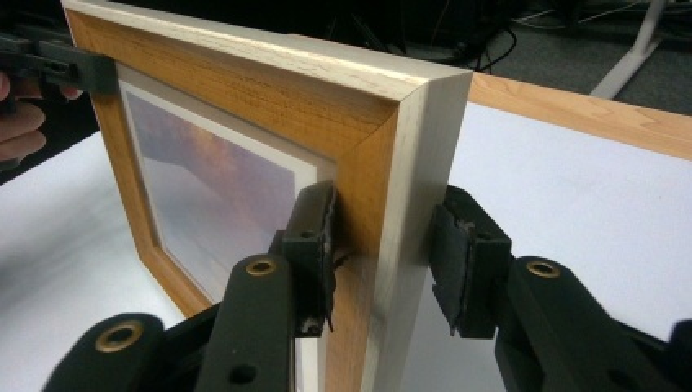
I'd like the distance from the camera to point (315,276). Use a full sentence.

The distance between the lens and point (315,276) is 7.2 cm.

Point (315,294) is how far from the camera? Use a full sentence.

From the viewpoint of this photo, point (315,294) is 7.3 cm away.

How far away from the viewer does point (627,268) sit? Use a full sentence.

The estimated depth of point (627,268) from the camera is 21.9 cm.

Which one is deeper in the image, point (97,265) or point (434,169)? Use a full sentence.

Given point (434,169) and point (97,265), the farther one from the lens is point (97,265).

